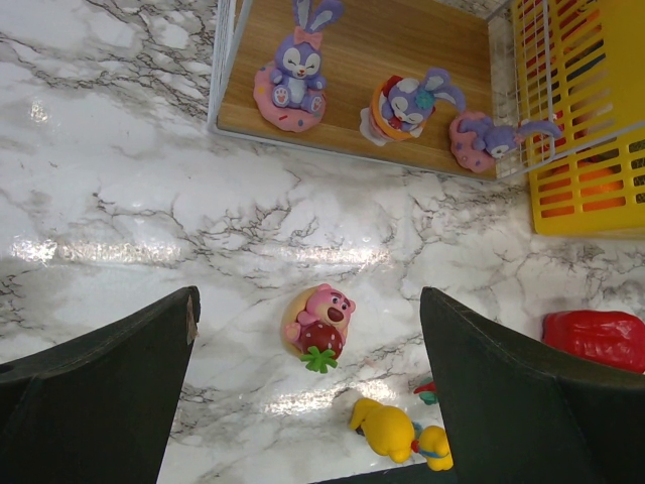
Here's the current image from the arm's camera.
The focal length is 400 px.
Is pixel (226, 349) nearer to the camera than pixel (391, 348), or the other way round? pixel (226, 349)
What's the depth of pixel (454, 100) in this frame? about 27.7 centimeters
So how far is pixel (125, 314) from pixel (252, 308)? about 9.2 centimeters
For this image, determine the depth of pixel (252, 308). about 31.5 centimeters
Report the depth value at pixel (125, 314). about 28.0 centimeters
